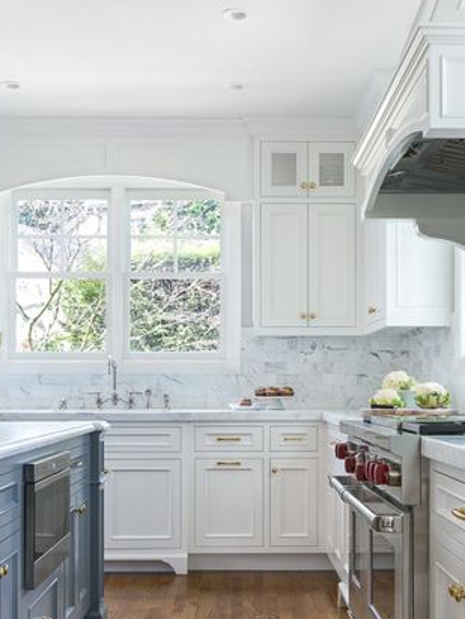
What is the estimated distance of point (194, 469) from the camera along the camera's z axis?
4.76 meters

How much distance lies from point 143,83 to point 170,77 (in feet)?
0.58

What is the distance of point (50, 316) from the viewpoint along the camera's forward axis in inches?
222

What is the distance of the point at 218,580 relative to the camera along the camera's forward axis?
4.55 metres

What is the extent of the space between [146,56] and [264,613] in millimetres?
2833

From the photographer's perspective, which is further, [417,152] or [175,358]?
[175,358]

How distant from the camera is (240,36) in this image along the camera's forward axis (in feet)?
13.8

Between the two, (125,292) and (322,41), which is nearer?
(322,41)

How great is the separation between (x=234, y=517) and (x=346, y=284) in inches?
62.5

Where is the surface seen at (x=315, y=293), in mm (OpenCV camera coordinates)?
(511, -94, 5215)

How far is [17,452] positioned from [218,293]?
11.2 ft

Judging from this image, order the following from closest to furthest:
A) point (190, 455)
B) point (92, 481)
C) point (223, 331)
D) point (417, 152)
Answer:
1. point (417, 152)
2. point (92, 481)
3. point (190, 455)
4. point (223, 331)

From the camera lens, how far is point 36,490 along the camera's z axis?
2.50 m

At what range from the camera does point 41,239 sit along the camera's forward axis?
18.7 feet

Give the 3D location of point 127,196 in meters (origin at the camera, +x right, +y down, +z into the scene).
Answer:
(-0.70, -0.74, 5.68)

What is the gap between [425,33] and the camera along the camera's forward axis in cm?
232

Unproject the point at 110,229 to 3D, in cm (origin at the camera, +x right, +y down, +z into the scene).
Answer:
(-80, -52, 566)

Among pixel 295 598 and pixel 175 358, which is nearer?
pixel 295 598

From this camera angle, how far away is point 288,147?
5337 millimetres

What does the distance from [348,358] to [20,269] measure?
2255 mm

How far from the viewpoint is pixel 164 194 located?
569 cm

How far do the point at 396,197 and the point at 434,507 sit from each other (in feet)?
4.41

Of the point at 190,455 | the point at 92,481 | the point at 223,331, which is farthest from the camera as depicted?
the point at 223,331
